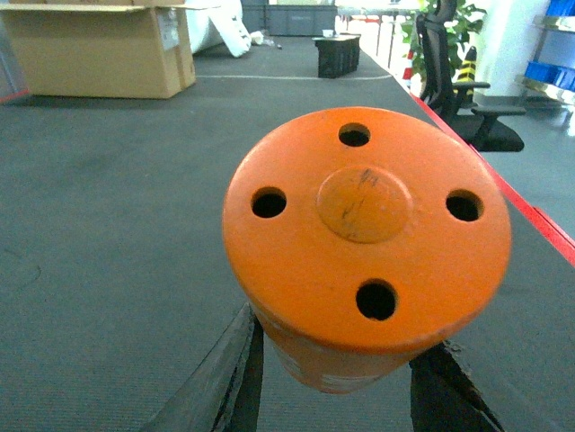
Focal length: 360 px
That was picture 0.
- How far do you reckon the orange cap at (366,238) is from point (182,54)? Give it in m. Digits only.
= 1.300
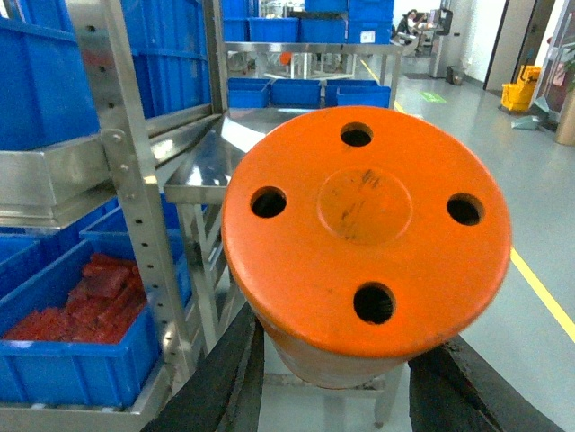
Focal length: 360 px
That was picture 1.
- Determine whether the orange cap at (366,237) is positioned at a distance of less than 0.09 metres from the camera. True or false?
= True
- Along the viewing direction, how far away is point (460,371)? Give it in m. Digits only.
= 0.070
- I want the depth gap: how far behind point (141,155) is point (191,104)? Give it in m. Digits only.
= 0.500
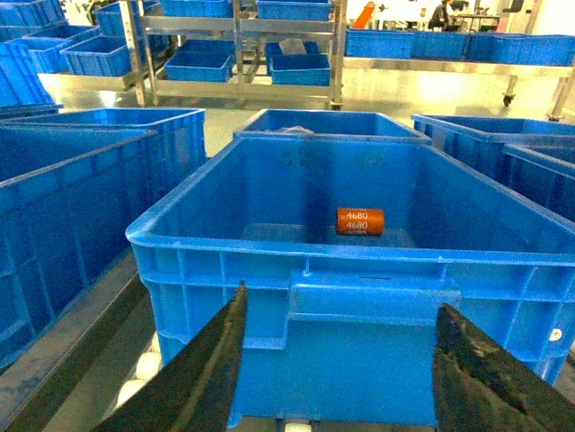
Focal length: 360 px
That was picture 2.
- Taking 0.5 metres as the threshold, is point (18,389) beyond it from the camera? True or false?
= False
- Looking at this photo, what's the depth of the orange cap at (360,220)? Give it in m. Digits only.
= 0.594
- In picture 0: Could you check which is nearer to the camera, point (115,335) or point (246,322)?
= point (246,322)
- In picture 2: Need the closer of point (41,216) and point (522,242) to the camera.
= point (522,242)
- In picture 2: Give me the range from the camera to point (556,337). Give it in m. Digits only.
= 0.237
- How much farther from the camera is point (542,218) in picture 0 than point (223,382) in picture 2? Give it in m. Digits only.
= 0.462
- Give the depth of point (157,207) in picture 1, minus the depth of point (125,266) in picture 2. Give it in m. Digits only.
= 0.144
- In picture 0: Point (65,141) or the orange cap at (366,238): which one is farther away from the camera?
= point (65,141)
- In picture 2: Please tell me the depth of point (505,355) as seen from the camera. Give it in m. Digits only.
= 0.076
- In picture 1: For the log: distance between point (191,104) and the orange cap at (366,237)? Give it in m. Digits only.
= 1.103
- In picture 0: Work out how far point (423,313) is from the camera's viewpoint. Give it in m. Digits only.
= 0.063
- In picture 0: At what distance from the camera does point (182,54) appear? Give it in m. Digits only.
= 1.175
